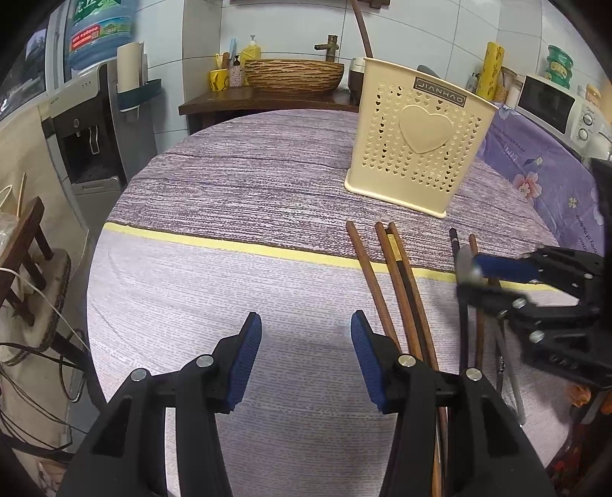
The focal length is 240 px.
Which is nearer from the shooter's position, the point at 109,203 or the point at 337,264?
the point at 337,264

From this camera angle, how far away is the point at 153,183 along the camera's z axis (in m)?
0.246

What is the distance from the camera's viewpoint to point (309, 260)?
189 millimetres

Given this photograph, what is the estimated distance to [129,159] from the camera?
0.609m

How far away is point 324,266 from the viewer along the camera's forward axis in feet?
0.615

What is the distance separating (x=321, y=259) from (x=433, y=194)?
16.0 centimetres

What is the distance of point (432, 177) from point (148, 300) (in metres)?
0.294

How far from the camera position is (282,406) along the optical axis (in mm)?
115

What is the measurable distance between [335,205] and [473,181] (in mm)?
325

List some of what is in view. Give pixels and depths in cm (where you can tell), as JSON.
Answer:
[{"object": "water dispenser", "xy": [88, 126]}, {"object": "woven bowl", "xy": [295, 75], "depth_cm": 59.7}, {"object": "microwave", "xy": [555, 103]}, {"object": "wooden stool", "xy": [27, 245]}, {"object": "spoon", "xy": [465, 264], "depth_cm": 14.7}, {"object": "cream perforated utensil holder", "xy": [421, 142], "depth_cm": 19.5}]

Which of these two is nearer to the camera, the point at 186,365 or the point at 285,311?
the point at 186,365

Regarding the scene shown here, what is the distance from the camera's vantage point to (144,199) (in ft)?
0.752

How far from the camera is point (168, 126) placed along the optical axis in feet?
2.347

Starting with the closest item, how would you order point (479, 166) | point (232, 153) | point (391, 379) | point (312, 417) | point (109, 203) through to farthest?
point (391, 379) → point (312, 417) → point (232, 153) → point (479, 166) → point (109, 203)

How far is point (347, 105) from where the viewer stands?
643mm

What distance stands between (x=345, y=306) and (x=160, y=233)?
7.20 inches

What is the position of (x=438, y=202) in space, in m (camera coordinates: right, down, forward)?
(0.156, -0.064, 0.240)

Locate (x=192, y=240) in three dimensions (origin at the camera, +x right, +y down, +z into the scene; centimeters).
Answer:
(-10.2, -1.5, 19.3)
